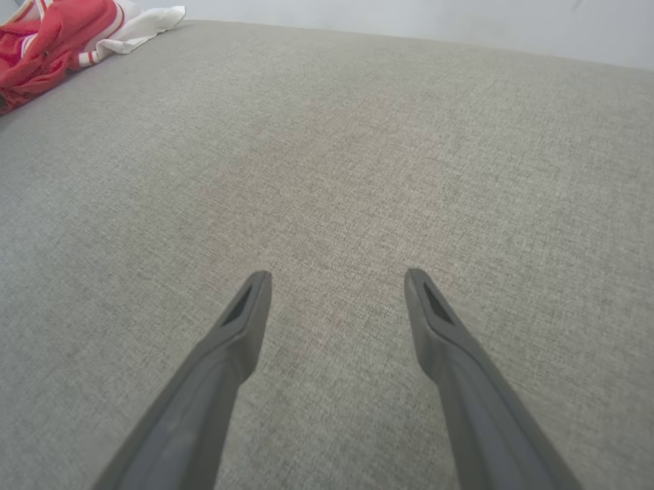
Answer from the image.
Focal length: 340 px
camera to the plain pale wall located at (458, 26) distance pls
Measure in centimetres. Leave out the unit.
41.9

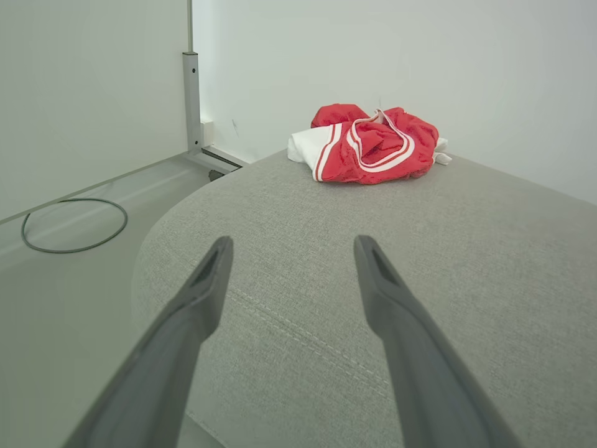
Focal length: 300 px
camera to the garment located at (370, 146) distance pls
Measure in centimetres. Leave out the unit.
38.9

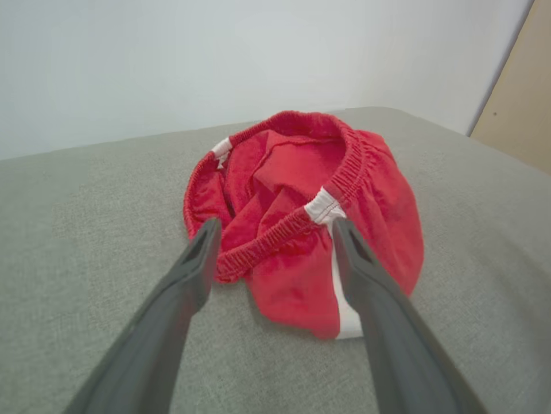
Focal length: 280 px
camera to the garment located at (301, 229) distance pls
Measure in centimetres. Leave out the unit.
17.3

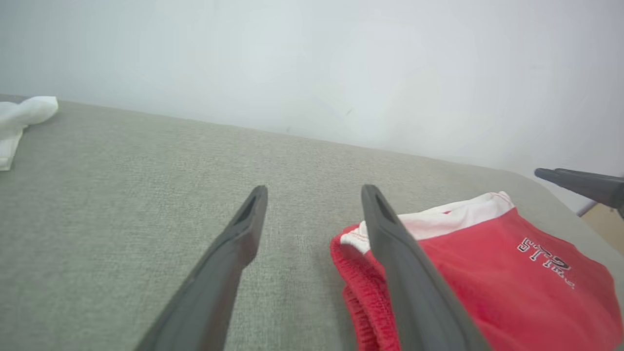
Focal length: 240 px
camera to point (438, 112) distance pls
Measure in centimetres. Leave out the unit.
52.9

